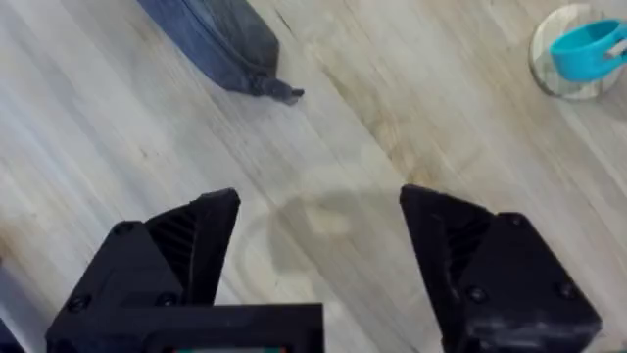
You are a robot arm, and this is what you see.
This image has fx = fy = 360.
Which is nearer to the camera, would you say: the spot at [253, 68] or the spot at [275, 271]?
spot at [253, 68]
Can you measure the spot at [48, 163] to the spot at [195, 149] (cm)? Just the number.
16.3
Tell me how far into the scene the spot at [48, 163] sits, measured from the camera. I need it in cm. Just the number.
39.4
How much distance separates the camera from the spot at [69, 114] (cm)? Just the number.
39.3
